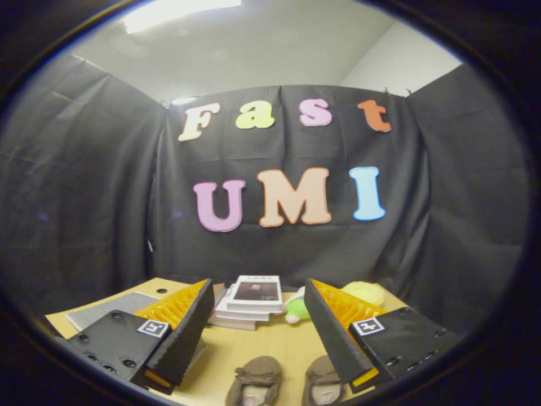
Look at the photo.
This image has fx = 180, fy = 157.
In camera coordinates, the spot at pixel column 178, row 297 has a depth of 0.098 metres.
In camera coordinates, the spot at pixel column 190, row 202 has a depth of 1.014 metres.
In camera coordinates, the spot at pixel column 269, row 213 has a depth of 0.933 metres.
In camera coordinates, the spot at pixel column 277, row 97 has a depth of 1.051 metres.
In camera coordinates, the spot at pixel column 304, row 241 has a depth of 0.888 metres.
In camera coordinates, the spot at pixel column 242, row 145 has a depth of 1.030 metres.
